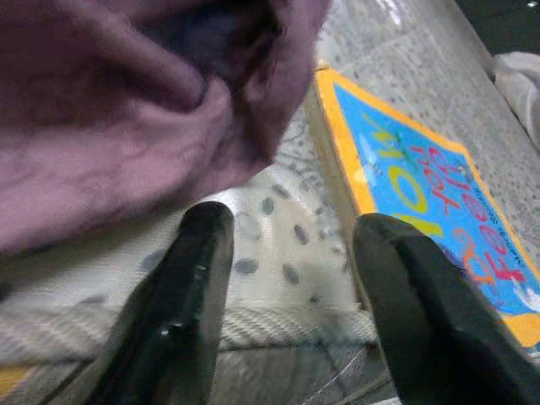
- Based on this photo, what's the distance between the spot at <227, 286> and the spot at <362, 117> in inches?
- Roughly 6in.
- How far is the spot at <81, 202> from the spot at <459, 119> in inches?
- I'd say 17in.
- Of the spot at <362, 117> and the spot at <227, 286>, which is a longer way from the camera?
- That's the spot at <362, 117>.
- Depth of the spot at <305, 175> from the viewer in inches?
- That's 6in.
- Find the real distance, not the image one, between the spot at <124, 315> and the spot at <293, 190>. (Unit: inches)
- Around 4in.
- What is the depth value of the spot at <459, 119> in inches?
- It's 16in away.
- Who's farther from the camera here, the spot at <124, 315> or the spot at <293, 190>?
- I think the spot at <293, 190>.
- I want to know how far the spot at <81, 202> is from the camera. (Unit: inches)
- The spot at <81, 202> sits about 3in away.
